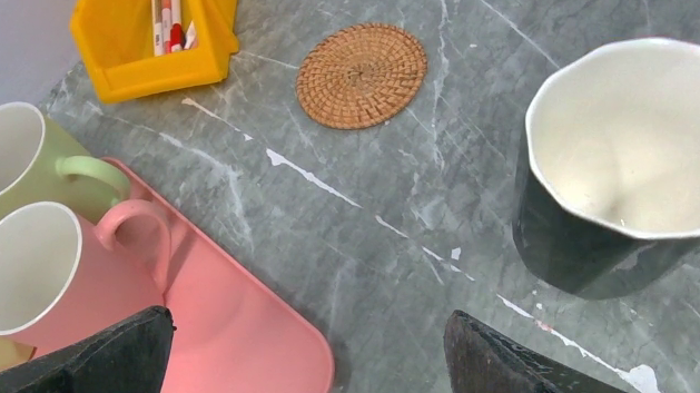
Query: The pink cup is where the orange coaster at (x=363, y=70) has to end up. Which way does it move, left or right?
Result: Left
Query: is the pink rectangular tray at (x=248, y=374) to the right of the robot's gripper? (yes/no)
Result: No
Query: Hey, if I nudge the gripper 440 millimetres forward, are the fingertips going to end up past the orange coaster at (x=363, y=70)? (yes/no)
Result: Yes
